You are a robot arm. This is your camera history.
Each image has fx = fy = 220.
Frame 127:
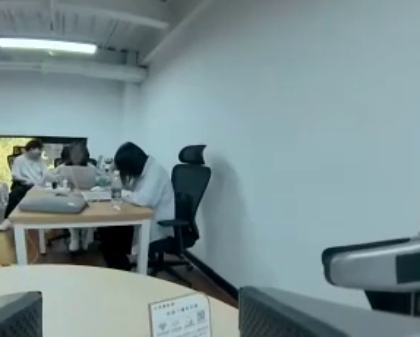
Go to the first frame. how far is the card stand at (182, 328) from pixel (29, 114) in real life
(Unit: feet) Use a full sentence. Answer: Pixel (29, 114) and the card stand at (182, 328) are 13.5ft apart.
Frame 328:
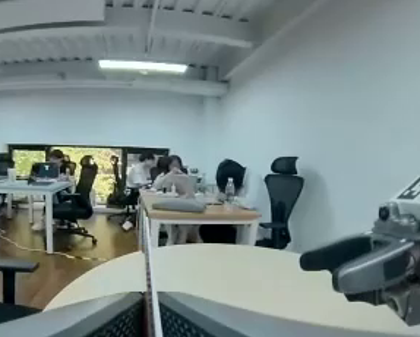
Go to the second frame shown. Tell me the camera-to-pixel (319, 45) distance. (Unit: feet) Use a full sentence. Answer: From where the picture was taken, pixel (319, 45) is about 6.4ft away.
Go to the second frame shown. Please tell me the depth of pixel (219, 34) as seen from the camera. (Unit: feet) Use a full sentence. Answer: The z-distance from the camera to pixel (219, 34) is 8.4ft.
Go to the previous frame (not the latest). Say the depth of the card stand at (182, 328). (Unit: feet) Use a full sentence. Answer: The range from the camera to the card stand at (182, 328) is 1.0ft.
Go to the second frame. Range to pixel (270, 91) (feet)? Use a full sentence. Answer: Measured from the camera, pixel (270, 91) is 8.9ft away.
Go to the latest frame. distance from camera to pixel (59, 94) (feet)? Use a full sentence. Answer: The range from the camera to pixel (59, 94) is 11.5ft.
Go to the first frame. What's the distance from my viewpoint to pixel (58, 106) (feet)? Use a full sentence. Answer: The depth of pixel (58, 106) is 10.4ft.
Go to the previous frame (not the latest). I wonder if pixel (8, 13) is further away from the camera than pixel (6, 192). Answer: no
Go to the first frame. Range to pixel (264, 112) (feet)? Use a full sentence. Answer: The estimated depth of pixel (264, 112) from the camera is 5.1ft.
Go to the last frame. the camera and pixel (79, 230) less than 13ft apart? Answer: yes
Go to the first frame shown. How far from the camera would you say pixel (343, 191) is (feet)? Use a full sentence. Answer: From the lens, pixel (343, 191) is about 3.7ft away.
